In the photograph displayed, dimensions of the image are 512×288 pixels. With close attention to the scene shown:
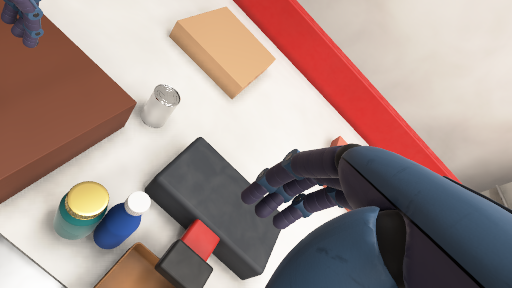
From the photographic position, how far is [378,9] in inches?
62.71

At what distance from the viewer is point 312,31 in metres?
1.296

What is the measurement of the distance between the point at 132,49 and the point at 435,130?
1.877 metres

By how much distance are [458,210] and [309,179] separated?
0.429ft

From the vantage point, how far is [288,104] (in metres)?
1.184

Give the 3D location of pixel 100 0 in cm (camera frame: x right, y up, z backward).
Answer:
(-46.6, 43.0, -81.7)

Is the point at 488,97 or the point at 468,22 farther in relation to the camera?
the point at 488,97

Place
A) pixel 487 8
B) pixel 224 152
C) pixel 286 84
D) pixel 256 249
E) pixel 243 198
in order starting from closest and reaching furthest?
1. pixel 243 198
2. pixel 256 249
3. pixel 224 152
4. pixel 286 84
5. pixel 487 8

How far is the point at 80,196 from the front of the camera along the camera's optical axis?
16.48 inches

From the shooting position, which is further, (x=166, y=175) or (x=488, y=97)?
(x=488, y=97)

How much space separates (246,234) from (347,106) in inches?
40.32

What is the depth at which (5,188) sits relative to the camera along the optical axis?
1.377 ft

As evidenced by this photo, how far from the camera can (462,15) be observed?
1.461 m

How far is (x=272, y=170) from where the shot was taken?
19.7 cm

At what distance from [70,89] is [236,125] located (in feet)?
1.597

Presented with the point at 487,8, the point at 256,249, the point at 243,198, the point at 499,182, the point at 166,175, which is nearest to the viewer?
the point at 243,198

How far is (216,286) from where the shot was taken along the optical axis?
1.963 ft

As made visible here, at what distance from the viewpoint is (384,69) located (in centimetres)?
174.8

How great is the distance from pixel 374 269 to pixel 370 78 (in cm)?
194.0

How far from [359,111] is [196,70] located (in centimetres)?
88.7

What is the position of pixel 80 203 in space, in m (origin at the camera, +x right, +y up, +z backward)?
(-0.267, -0.090, -0.414)

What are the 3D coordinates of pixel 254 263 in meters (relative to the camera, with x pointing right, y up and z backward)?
(-0.003, -0.263, -0.599)

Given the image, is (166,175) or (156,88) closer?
(166,175)
